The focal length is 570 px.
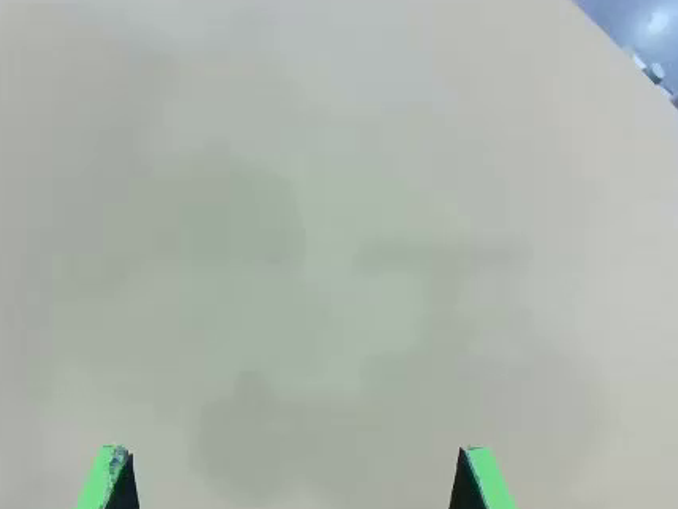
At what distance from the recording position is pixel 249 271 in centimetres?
24.9

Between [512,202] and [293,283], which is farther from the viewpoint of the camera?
[512,202]

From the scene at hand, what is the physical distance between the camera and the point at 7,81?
23.6 centimetres

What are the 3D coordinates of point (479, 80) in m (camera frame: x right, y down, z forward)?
(0.078, -0.096, 0.301)

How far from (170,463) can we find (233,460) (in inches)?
1.08

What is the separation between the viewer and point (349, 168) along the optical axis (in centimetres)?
27.1

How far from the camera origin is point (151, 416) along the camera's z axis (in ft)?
0.74

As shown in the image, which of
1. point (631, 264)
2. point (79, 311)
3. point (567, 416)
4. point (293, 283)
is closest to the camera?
point (79, 311)

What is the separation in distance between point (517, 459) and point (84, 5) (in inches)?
12.43

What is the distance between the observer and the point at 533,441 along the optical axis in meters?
0.27

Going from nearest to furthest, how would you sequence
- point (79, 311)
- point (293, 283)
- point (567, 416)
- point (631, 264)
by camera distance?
point (79, 311), point (293, 283), point (567, 416), point (631, 264)

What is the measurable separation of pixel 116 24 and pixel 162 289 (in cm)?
13.6

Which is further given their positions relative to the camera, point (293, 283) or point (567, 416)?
point (567, 416)

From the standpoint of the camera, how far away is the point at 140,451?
22.3 cm

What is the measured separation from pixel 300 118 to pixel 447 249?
95 mm

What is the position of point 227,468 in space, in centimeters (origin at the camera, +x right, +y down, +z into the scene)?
(-4.7, 9.2, 23.1)

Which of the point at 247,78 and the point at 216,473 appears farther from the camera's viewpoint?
the point at 247,78

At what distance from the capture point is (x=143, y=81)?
0.832ft

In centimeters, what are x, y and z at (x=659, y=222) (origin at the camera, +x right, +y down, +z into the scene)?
(20.0, -2.2, 32.0)

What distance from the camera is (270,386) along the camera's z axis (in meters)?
0.24

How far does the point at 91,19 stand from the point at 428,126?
0.588 ft

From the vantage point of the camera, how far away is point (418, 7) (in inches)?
11.87

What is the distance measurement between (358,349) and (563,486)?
0.445 feet
